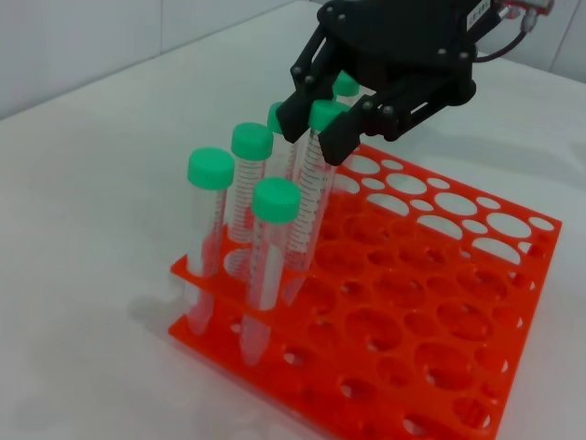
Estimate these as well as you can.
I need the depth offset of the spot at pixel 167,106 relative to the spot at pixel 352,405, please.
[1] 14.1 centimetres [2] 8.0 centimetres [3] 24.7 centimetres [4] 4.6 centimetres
3
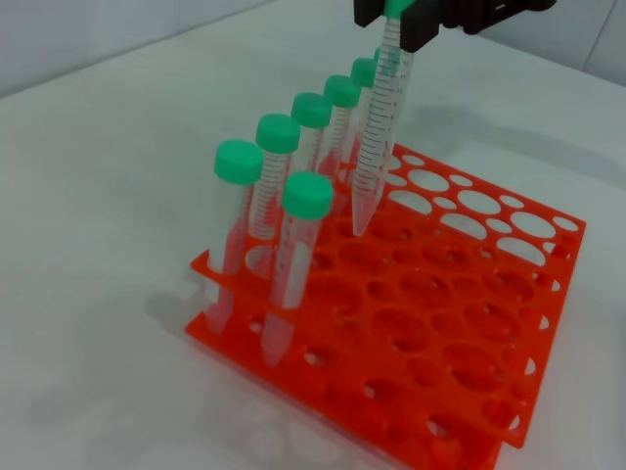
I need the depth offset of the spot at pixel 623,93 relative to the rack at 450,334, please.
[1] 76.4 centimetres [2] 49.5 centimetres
2
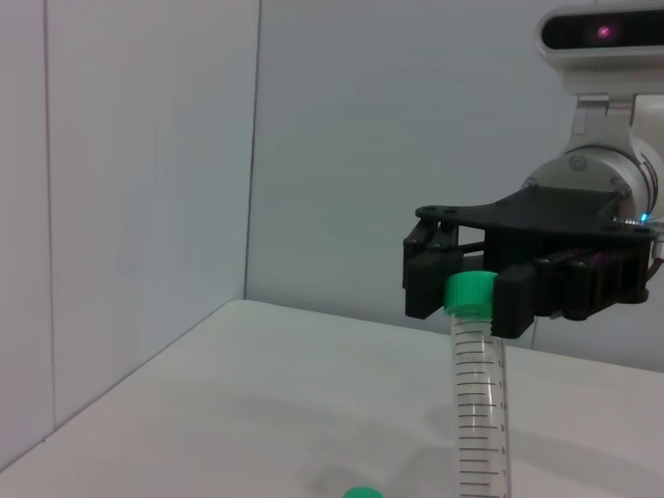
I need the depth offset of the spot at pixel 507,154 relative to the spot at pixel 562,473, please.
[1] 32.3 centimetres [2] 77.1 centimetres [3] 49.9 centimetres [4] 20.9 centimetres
4
